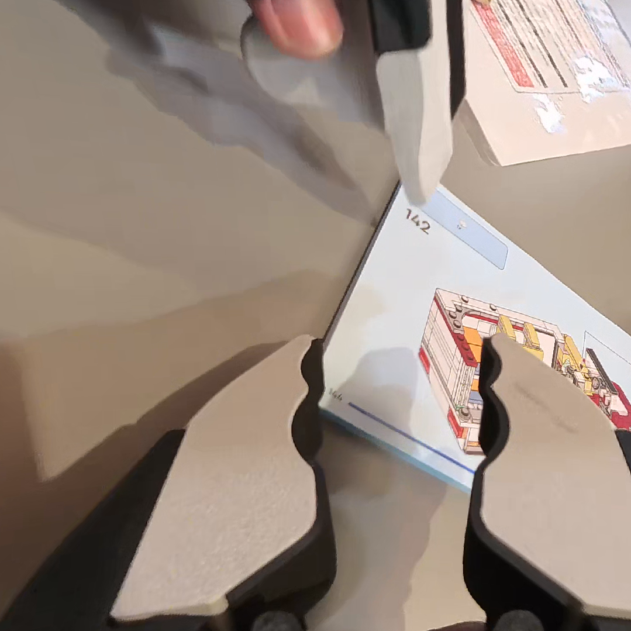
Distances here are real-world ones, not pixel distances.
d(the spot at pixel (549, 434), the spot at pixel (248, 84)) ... 175 millimetres
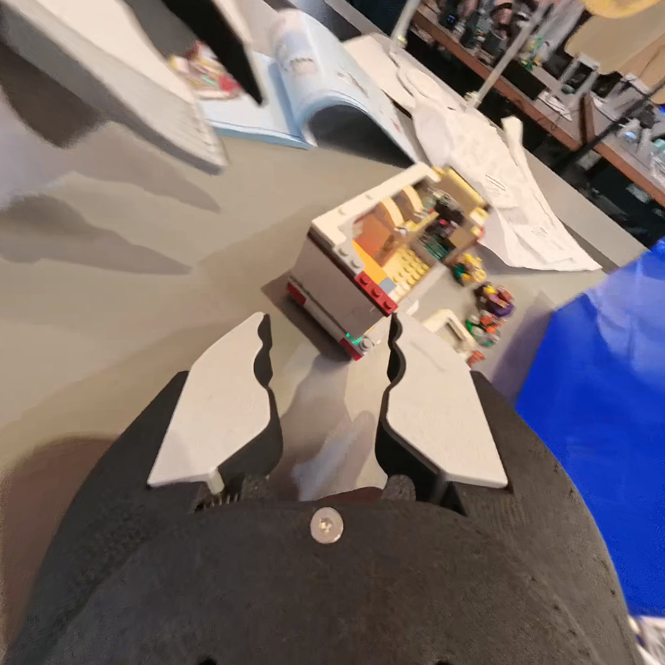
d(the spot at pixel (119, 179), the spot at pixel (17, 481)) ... 168 millimetres
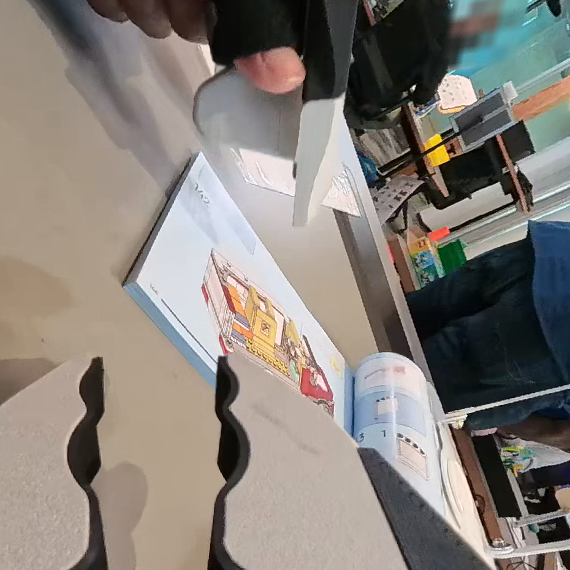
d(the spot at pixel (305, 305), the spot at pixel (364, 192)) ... 362 millimetres
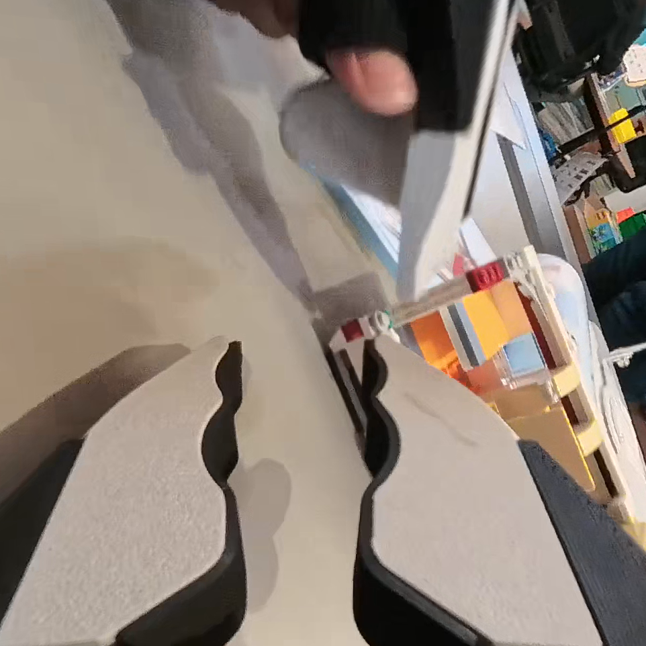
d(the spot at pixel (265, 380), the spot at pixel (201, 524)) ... 102 millimetres
